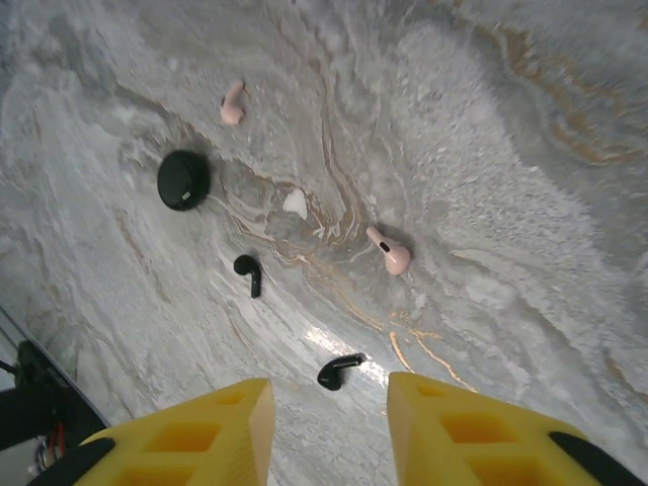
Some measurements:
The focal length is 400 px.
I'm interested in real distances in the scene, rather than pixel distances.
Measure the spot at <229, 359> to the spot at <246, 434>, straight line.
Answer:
26.0 cm
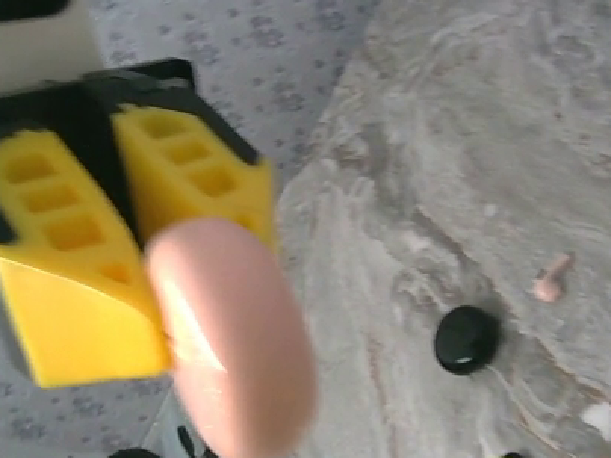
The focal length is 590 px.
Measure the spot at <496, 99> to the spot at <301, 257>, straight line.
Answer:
28.4 cm
